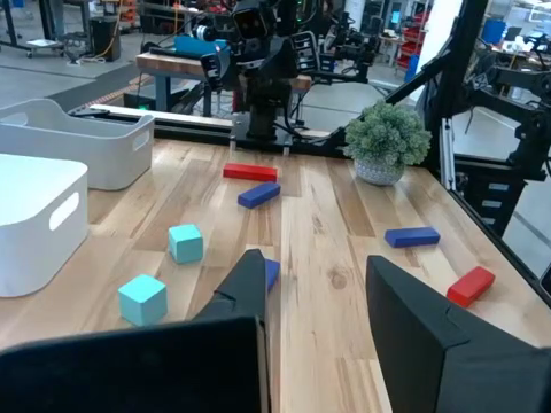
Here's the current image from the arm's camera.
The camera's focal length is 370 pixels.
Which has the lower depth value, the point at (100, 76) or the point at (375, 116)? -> The point at (375, 116).
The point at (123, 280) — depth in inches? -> 15.4 inches.
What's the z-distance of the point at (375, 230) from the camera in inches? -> 20.8 inches.
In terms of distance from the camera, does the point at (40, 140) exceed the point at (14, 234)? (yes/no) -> Yes.
